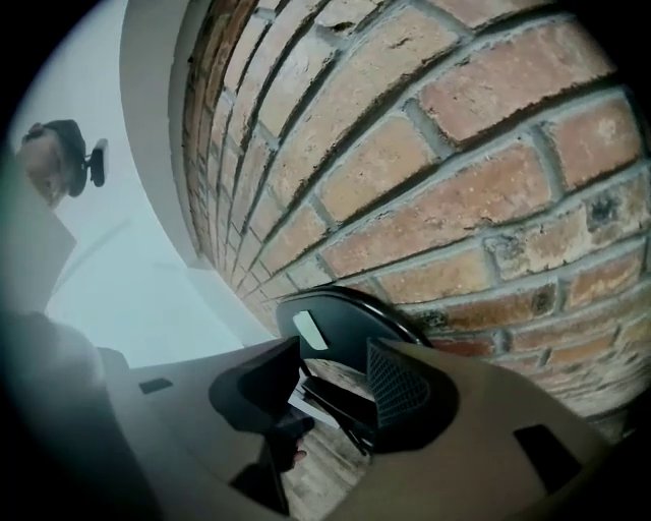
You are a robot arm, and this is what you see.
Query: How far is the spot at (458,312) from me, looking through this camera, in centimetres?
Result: Estimated at 12.7 centimeters.
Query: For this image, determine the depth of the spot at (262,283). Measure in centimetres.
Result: That's 41.7 centimeters.
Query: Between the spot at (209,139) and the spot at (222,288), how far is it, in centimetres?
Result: About 97.8 centimeters, straight-line.
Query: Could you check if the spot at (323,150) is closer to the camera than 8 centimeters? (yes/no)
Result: no
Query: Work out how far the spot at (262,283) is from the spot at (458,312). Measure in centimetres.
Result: 43.5 centimeters or so.
